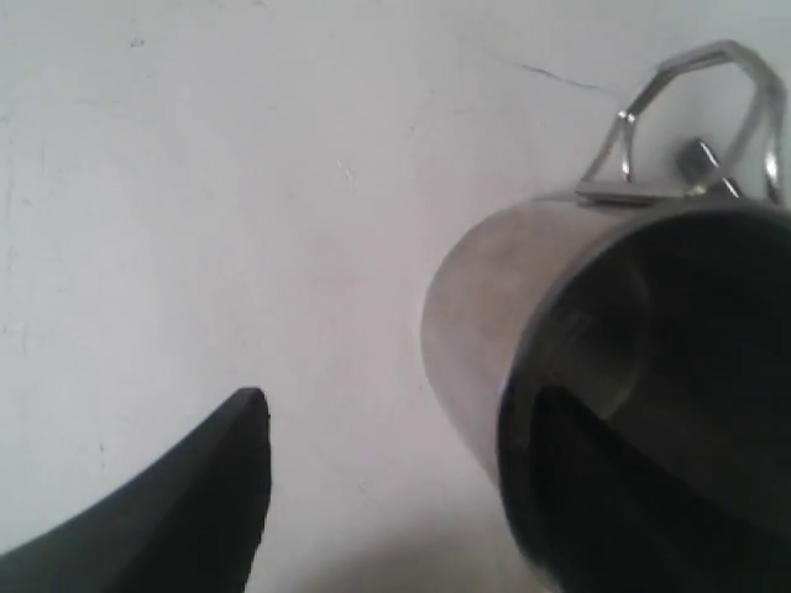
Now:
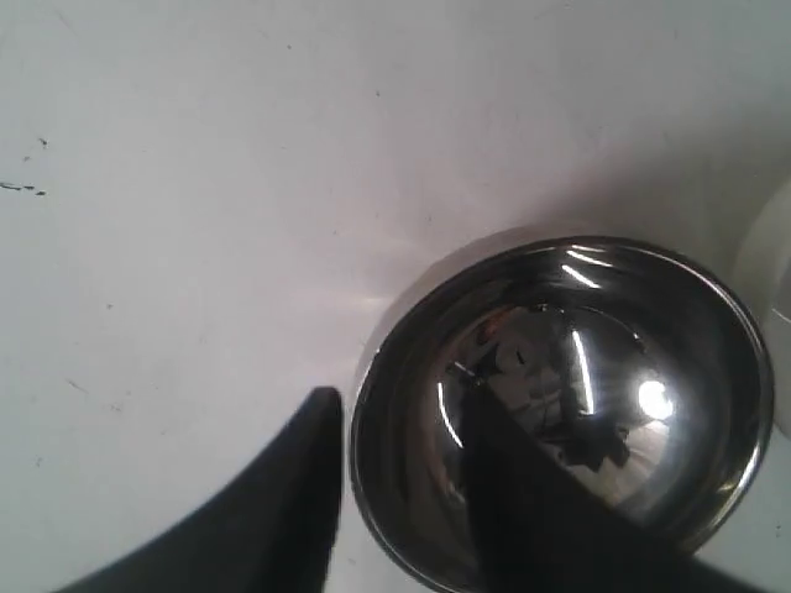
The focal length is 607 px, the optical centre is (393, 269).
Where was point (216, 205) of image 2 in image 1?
out of view
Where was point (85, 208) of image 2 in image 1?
out of view
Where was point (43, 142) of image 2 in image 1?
out of view
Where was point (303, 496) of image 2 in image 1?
on the gripper
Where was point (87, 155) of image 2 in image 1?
out of view
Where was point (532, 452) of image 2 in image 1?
on the gripper
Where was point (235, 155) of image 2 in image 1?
out of view
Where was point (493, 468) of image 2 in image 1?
on the gripper
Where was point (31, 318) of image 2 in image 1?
out of view
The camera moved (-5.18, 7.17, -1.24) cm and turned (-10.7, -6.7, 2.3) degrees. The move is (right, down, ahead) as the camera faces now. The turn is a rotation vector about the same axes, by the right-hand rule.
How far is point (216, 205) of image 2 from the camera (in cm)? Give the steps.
Same point in image 1: out of view, so can't triangulate
Depth ≈ 20.5 cm
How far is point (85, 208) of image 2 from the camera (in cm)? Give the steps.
Same point in image 1: out of view, so can't triangulate
Depth ≈ 20.2 cm
